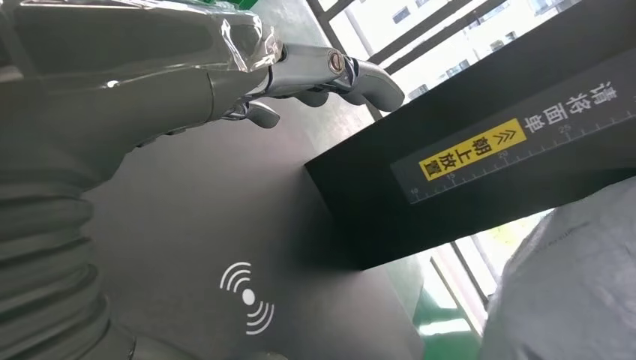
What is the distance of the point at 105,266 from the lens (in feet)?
0.577

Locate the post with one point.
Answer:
(480,157)
